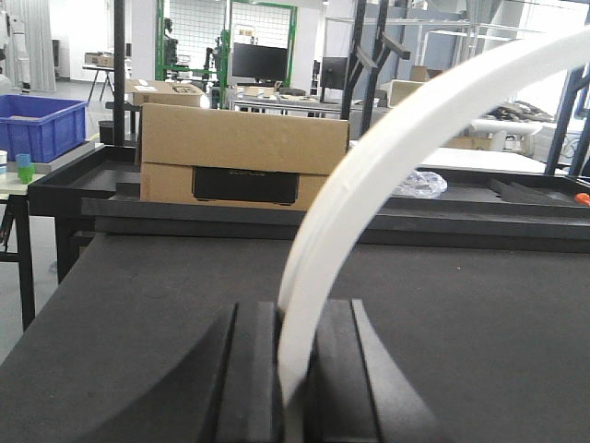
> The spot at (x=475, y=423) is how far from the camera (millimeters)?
575 mm.
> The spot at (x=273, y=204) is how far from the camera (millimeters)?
1040 mm.
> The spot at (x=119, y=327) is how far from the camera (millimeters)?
689 mm.
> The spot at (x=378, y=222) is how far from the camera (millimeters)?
1052 mm.
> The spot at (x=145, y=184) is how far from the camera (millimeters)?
985 mm.
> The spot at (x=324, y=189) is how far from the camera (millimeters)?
91 mm.
